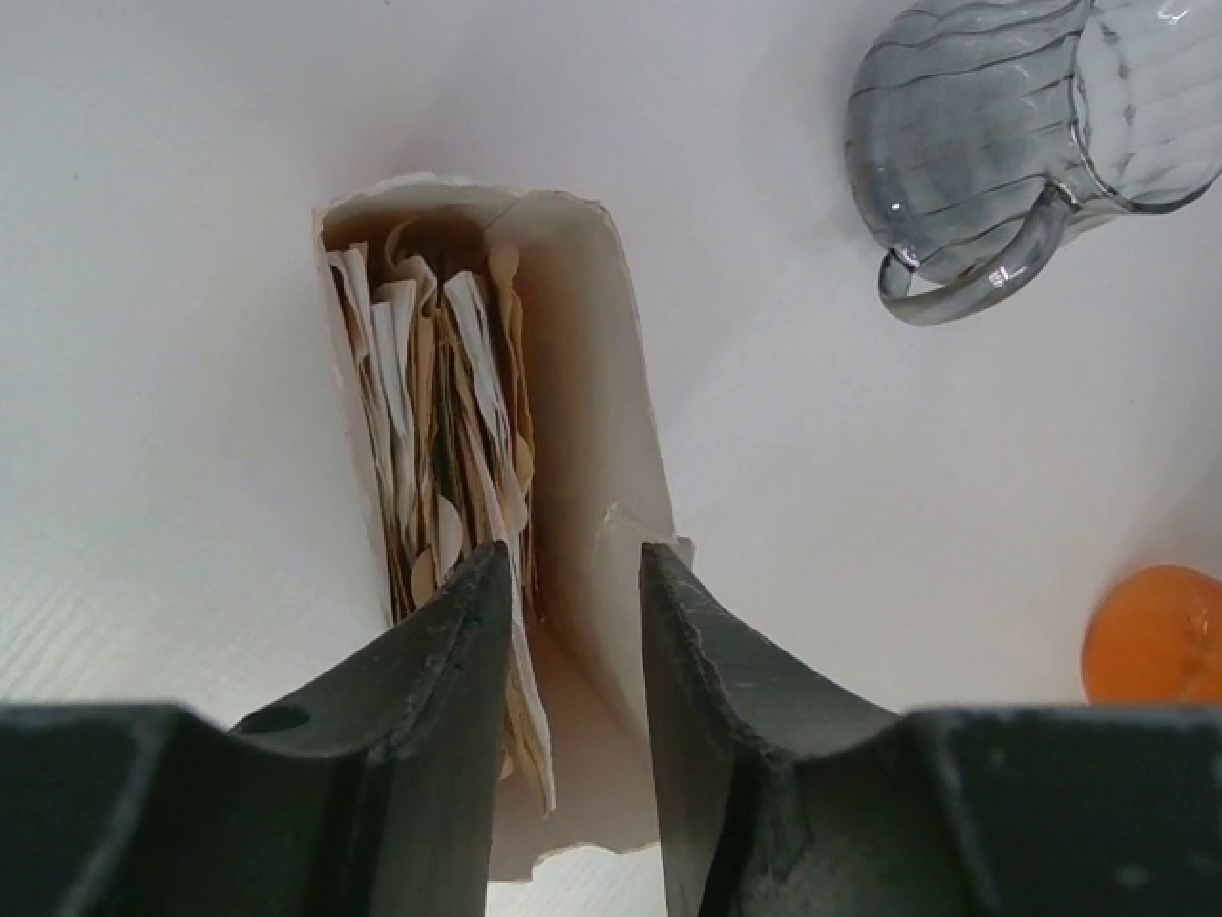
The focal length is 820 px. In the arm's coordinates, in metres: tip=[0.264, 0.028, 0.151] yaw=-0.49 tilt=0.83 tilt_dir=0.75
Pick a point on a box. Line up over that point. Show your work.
Box: at (604, 511)
Where the gripper would land: (526, 528)
Gap right in the picture: about 0.019 m
Gap up in the picture: about 0.003 m
Picture right, in the arm's axes = (cos(yaw), sin(yaw)) = (cos(-0.49), sin(-0.49)) = (0.882, -0.471)
Picture up, in the arm's axes = (-sin(yaw), cos(yaw)) = (0.471, 0.882)
Move = gap right * picture right + gap up * picture up = 0.019 * (0.882, -0.471) + 0.003 * (0.471, 0.882) = (0.018, -0.006) m
Goal = tip + move = (0.264, 0.028) + (0.018, -0.006) = (0.282, 0.022) m
Length of the move = sqrt(0.018^2 + (-0.006)^2) = 0.019 m
Lined up before moving (within 0.02 m)? 0.019 < 0.02, so yes
